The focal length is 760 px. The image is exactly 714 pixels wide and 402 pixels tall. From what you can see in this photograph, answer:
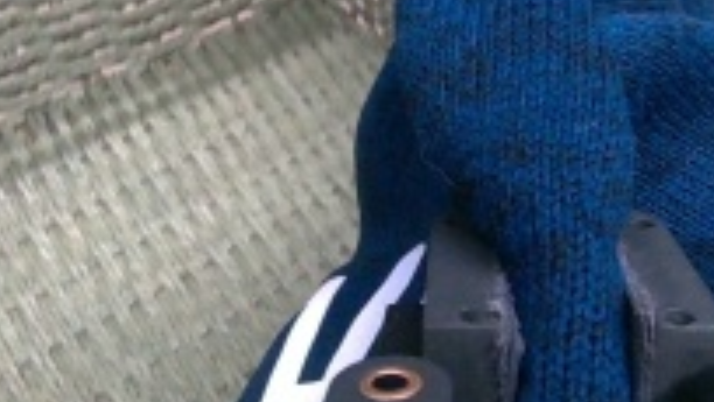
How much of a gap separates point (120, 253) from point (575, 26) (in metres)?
0.256

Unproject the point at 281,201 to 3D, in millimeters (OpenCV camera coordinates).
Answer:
(-30, 0, 330)

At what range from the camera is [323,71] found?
14.55 inches

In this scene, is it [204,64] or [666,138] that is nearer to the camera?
[666,138]

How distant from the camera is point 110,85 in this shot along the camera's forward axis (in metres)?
0.373

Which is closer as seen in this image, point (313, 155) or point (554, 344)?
point (554, 344)

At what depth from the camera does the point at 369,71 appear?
0.367 metres

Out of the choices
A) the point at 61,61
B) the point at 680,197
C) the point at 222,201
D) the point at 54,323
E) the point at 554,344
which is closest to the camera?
the point at 554,344

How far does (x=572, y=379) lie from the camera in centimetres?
7.9

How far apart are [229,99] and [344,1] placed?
0.075 m

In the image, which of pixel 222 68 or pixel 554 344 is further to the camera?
pixel 222 68

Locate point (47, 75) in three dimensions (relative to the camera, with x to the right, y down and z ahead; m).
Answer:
(-0.133, -0.055, 0.358)

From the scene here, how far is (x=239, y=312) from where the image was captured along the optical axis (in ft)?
0.993

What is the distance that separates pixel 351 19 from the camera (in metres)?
0.384

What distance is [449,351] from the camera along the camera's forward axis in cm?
7.8

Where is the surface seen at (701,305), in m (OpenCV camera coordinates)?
(0.037, 0.011, 0.077)

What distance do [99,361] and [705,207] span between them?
0.239m

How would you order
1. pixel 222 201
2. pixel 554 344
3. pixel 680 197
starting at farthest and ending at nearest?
pixel 222 201, pixel 680 197, pixel 554 344

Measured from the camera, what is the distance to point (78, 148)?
13.92 inches

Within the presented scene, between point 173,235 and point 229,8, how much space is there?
12.2cm

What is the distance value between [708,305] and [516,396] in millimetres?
23

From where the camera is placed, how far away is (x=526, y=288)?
0.086 m

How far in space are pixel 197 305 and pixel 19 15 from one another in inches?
5.57
